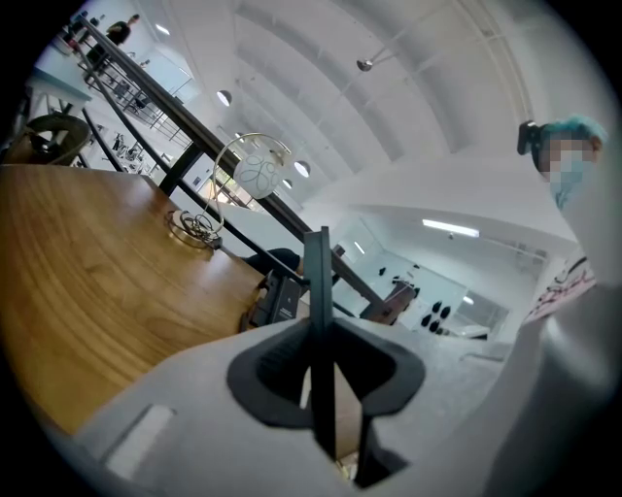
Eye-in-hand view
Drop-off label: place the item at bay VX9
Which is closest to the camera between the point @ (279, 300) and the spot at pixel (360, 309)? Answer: the point @ (279, 300)
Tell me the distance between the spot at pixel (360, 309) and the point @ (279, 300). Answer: approximately 3.74 m
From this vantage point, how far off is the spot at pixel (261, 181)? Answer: approximately 0.38 m
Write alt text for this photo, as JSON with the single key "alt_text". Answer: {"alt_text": "Tilted wide-angle view of a wooden tabletop with a wire object on it, under a white arched ceiling with hanging lamps"}
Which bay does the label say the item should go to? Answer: VX9
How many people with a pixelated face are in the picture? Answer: Just one.
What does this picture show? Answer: A tilted fisheye view from a gripper beside a wooden tabletop, in a large white room with a curved, ribbed ceiling and a person with a blurred-out face at the right.
